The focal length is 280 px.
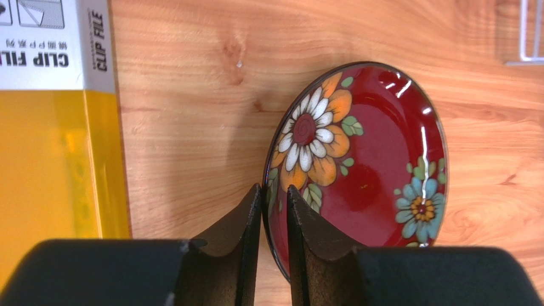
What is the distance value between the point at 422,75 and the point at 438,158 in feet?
0.221

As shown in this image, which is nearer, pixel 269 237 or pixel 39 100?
pixel 39 100

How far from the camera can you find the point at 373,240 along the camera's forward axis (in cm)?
19.9

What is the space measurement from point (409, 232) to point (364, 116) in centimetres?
9.2

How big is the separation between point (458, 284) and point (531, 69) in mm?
336

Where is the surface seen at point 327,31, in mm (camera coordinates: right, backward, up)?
(35, -186, 84)

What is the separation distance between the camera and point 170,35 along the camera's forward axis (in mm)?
153

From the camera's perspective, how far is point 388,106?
0.195m

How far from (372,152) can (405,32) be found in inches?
3.80

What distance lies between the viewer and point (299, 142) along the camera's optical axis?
176mm

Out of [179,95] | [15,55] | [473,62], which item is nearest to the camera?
[15,55]

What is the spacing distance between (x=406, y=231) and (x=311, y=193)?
0.082 m

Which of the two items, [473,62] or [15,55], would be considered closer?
[15,55]

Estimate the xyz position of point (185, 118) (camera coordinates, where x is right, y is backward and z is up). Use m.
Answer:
(-0.052, -0.160, 0.021)

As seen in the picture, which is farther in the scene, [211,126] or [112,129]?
[211,126]

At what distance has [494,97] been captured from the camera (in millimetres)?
247

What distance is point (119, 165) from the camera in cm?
14.3

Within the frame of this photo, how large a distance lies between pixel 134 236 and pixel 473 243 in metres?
0.285

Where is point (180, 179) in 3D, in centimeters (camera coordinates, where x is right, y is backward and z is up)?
(-5.6, -16.2, -1.4)

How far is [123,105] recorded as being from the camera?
5.85 inches

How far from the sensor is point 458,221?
0.246 m

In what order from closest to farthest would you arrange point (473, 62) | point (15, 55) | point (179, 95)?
point (15, 55)
point (179, 95)
point (473, 62)

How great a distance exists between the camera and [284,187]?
16.9 centimetres
